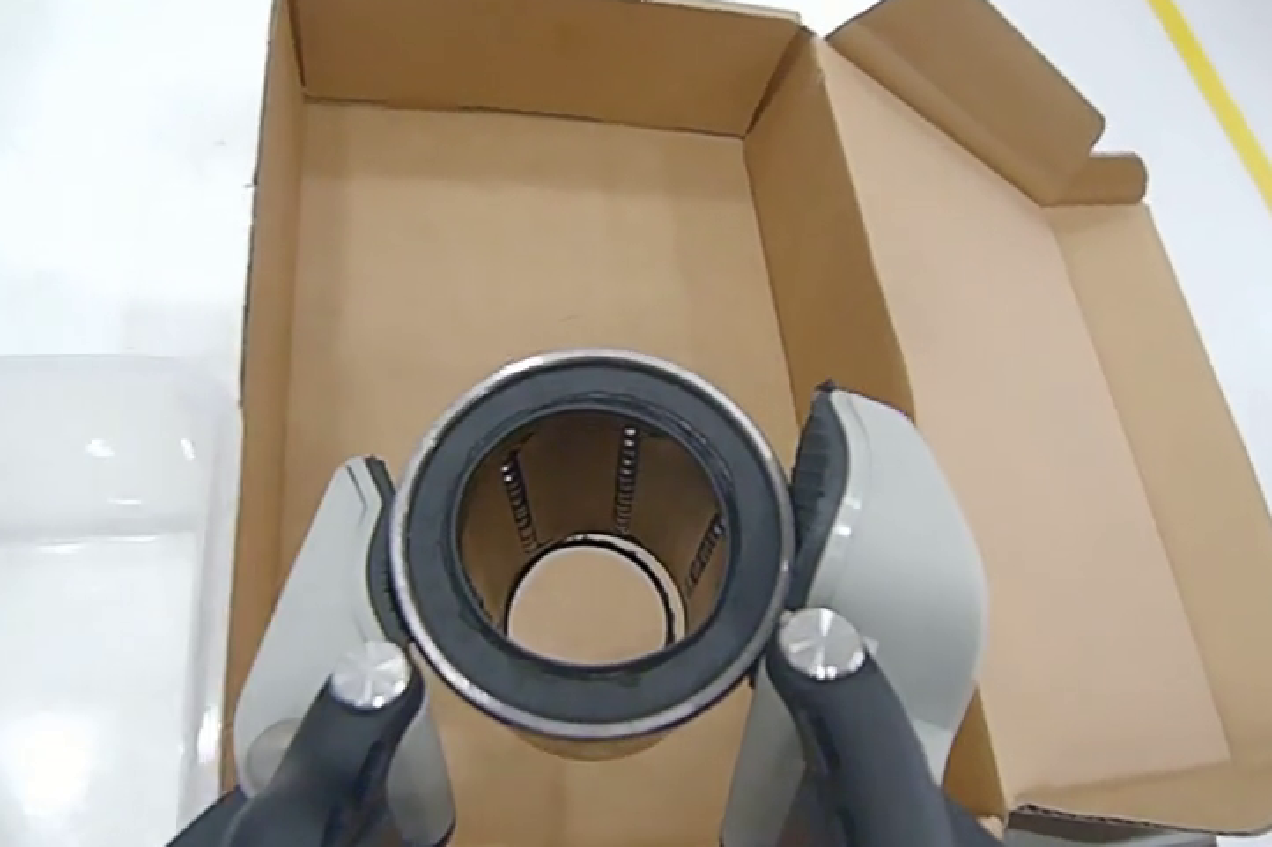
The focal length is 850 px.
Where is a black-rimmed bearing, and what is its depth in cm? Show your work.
Location: (594, 692)
Edge pixels: (486, 715), (701, 378)
Span in the image = sqrt((701 - 486)^2 + (715 - 378)^2) = 400 px
True span ≈ 5.1 cm
Depth = focal length * true span / span in the image = 850 * 5.1 / 400 = 10.8 cm
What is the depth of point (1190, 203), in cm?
153.1
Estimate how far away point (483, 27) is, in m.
0.340
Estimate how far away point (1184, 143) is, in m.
1.613
